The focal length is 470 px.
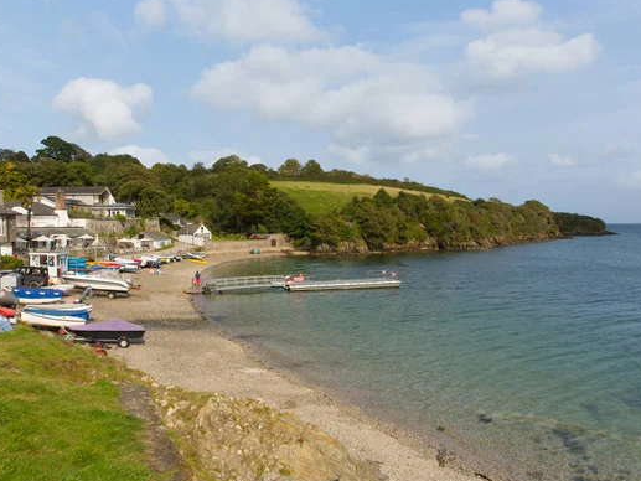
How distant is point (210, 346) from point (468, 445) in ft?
55.1

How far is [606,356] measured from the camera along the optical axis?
27823mm

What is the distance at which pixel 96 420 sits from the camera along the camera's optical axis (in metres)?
11.8

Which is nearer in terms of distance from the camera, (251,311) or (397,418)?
(397,418)

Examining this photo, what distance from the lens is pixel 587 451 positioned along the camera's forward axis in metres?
16.7

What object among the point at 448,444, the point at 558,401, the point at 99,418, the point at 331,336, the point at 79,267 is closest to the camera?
the point at 99,418

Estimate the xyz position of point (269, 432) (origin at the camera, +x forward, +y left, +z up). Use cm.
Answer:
(1299, 142, -534)

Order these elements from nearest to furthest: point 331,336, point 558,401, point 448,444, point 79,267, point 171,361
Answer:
point 448,444 < point 558,401 < point 171,361 < point 331,336 < point 79,267

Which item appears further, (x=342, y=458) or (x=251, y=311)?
(x=251, y=311)

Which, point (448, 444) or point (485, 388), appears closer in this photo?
point (448, 444)

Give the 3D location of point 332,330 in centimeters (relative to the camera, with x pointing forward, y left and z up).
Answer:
(3396, -89, -654)

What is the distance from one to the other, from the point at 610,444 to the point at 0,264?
47963 mm

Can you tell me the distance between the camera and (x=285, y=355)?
91.1 ft

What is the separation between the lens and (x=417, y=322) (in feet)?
119

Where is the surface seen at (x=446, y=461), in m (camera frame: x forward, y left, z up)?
(15.71, -4.24, -7.43)

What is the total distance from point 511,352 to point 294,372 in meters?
13.3

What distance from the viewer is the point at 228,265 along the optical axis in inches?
3008

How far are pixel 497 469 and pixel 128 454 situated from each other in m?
11.6

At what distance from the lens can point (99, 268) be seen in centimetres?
5100

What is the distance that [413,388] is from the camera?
22.0 metres

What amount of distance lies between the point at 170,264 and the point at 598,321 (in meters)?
55.9

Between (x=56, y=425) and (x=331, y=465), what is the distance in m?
7.07

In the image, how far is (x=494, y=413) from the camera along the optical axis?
64.0 ft
